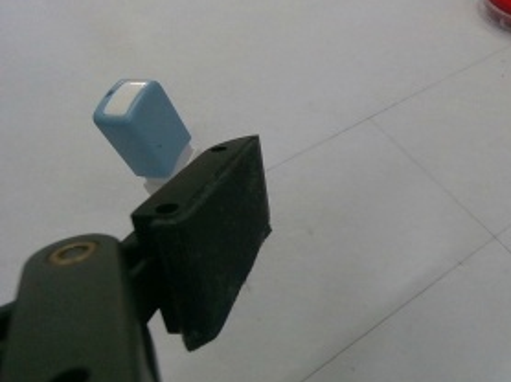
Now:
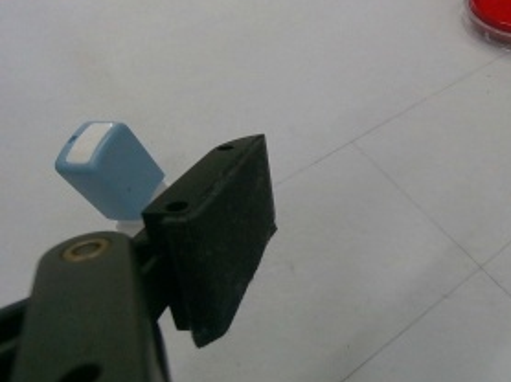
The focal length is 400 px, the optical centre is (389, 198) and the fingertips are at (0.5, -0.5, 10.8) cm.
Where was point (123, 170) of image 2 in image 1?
[156, 127]
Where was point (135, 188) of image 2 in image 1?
[165, 145]
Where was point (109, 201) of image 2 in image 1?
[140, 156]
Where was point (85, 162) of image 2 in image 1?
[122, 114]
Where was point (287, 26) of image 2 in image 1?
[306, 9]
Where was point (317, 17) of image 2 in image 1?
[335, 1]
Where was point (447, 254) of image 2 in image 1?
[462, 224]
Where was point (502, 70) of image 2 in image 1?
out of view
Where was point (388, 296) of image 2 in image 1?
[404, 261]
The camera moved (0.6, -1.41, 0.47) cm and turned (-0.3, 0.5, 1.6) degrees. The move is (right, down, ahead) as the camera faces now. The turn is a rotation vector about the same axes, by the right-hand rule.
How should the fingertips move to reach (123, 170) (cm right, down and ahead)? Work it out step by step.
Same point in image 1: (156, 127)
Lens distortion: small
Without the rotation = (156, 127) rotated by (0.3, -0.5, -1.6) degrees = (149, 131)
Parallax in y = 131 - 170 = -39 px
Pixels from centre = 131 - 198 = -67 px
Depth = (focal length * move down - pixels from centre * move ahead) / parallax = (400 * (-1.41) - (-67) * 0.47) / (-39) = (-564 - (-31.49)) / (-39) = -532.51 / (-39) = 13.7 cm
Right of the camera = (x - centre x) * depth / focal length = (123 - 389) * 13.7 / 400 = -9.1 cm
Down from the camera = (y - centre y) * depth / focal length = (170 - 198) * 13.7 / 400 = -1.0 cm
From the fingertips = (right, down, depth) - fingertips = (-9.1, -1.0, 13.7) - (0.5, -0.5, 10.8) = (-9.6, -0.5, 2.9) cm
If I closed now, would that point be between the fingertips? no
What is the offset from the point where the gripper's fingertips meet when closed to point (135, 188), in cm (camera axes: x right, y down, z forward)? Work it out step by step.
Same point in image 1: (165, 145)
Lens distortion: small
Without the rotation = (165, 145) rotated by (0.3, -0.5, -1.6) degrees = (159, 149)
Parallax in y = 149 - 188 = -39 px
Pixels from centre = 149 - 198 = -49 px
Depth = (focal length * move down - pixels from centre * move ahead) / parallax = (400 * (-1.41) - (-49) * 0.47) / (-39) = (-564 - (-23.03)) / (-39) = -540.97 / (-39) = 13.9 cm
Right of the camera = (x - centre x) * depth / focal length = (135 - 389) * 13.9 / 400 = -8.8 cm
Down from the camera = (y - centre y) * depth / focal length = (188 - 198) * 13.9 / 400 = -0.3 cm
From the fingertips = (right, down, depth) - fingertips = (-8.8, -0.3, 13.9) - (0.5, -0.5, 10.8) = (-9.3, 0.2, 3.1) cm
If I closed now, would that point be between the fingertips? no
